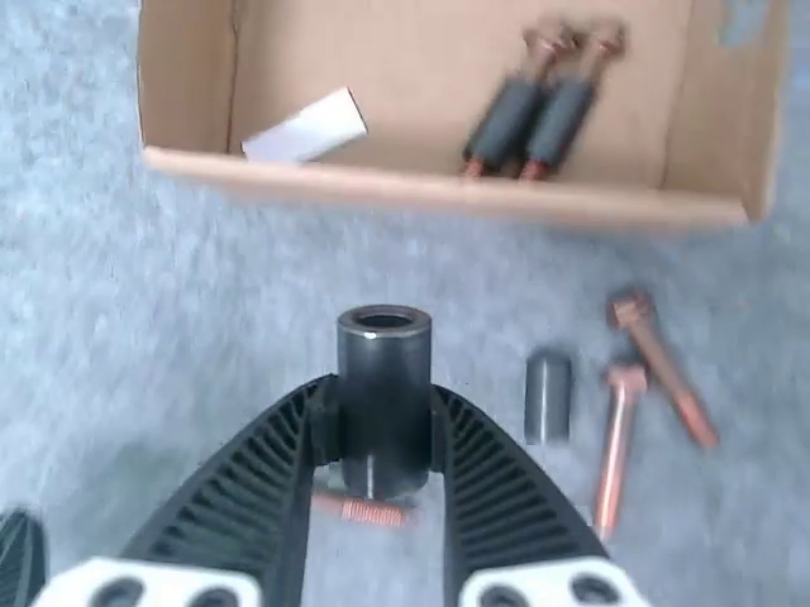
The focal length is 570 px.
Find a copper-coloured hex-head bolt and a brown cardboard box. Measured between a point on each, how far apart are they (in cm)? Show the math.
Copper-coloured hex-head bolt: pixel (628, 309), depth ~ 22.5 cm
Brown cardboard box: pixel (673, 151), depth ~ 22.7 cm
Difference in the image plane ~ 6.5 cm
Depth difference = 22.7 - 22.5 = 0.2 cm
Straight-line distance = sqrt(difference in the image plane**2 + depth difference**2) = sqrt(6.5**2 + 0.2**2) = 6.5 cm
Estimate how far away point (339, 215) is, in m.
0.24
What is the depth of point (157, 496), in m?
0.25
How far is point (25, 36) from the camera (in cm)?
24.3
